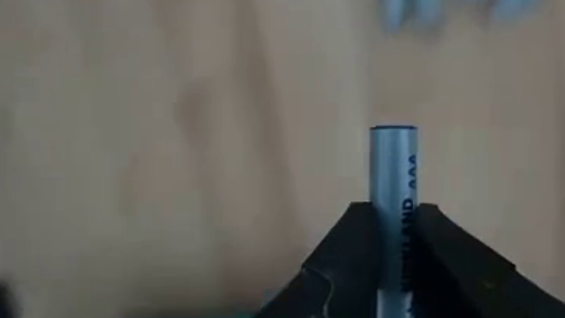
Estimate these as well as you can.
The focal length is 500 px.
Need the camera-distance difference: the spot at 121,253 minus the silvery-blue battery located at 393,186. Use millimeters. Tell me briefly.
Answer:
188 millimetres.
